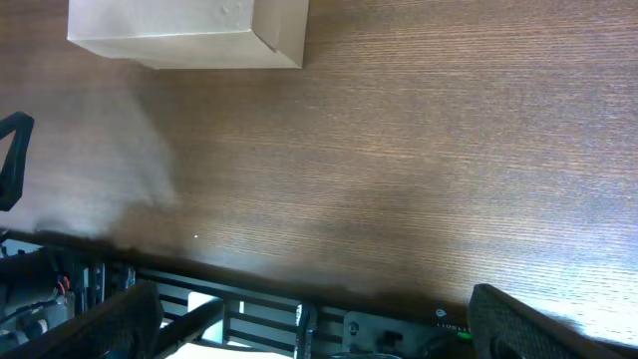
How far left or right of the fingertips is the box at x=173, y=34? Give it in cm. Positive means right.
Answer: -11.5
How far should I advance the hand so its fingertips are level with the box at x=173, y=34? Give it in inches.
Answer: 8.2
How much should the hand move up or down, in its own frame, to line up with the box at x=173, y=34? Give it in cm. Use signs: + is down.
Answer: -6.9
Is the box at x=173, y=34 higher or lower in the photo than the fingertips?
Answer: higher
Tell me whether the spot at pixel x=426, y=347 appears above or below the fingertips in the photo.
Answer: below
